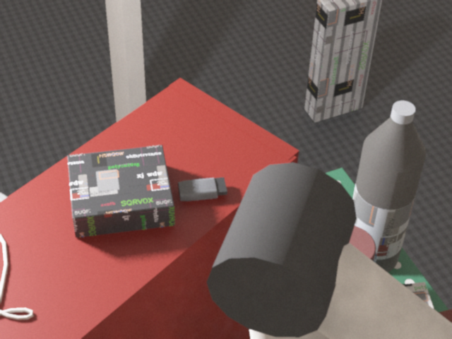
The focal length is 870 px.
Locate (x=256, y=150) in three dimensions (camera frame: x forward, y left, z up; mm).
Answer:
(847, -29, 19)

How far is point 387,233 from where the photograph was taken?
1.29m

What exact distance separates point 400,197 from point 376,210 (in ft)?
0.14

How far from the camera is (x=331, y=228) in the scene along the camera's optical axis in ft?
1.90

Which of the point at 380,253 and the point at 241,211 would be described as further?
the point at 380,253

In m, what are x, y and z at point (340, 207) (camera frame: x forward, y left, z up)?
(0.593, -0.078, -0.026)

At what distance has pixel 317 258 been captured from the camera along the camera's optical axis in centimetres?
55.7

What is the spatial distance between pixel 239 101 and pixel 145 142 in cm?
219.8

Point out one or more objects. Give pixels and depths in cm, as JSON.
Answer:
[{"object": "box", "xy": [120, 191], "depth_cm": 76.9}]

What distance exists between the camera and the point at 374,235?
1.30 metres

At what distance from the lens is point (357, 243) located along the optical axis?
121.6cm

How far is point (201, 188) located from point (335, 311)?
0.803 ft

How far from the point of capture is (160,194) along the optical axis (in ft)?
2.52

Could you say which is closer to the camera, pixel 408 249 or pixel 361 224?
pixel 361 224

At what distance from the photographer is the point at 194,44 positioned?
3.25 metres

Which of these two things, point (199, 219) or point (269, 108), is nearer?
point (199, 219)

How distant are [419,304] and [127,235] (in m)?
0.27

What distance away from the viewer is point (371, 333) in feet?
1.94
